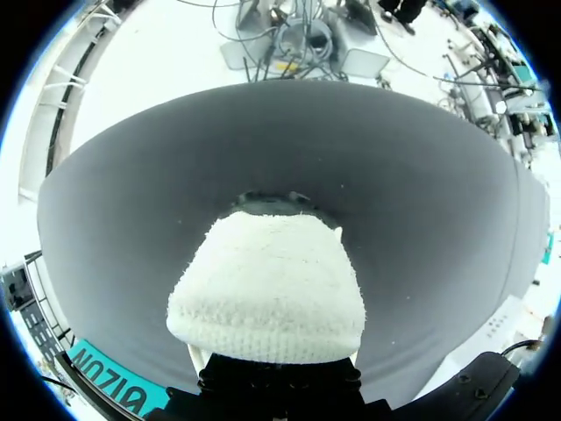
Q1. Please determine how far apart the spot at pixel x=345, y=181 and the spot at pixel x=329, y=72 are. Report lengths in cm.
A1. Approx. 91.0 cm

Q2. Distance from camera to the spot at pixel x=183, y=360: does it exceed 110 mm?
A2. Yes

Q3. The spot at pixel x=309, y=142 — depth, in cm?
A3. Approx. 13.0 cm

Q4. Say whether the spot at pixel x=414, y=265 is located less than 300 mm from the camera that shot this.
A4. Yes

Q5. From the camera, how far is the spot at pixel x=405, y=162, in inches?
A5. Approx. 5.1 in

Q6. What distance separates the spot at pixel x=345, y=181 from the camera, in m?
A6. Approx. 0.132 m

